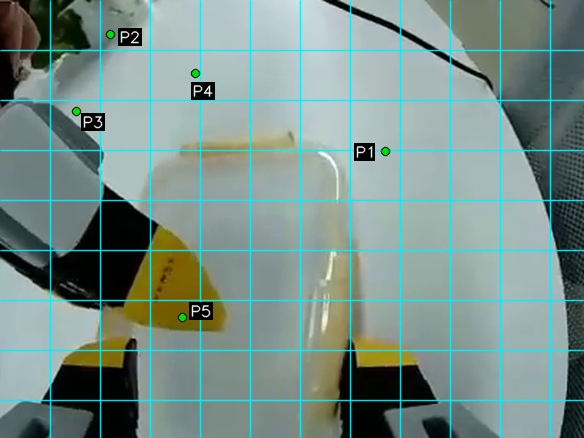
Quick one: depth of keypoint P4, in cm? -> 30.6 centimetres
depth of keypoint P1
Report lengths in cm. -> 20.1 centimetres
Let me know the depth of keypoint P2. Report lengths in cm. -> 43.4 centimetres
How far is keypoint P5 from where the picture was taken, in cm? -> 7.9 centimetres
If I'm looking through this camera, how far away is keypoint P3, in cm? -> 39.5 centimetres
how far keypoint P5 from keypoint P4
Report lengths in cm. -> 31.0 centimetres
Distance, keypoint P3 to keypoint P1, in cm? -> 49.4 centimetres
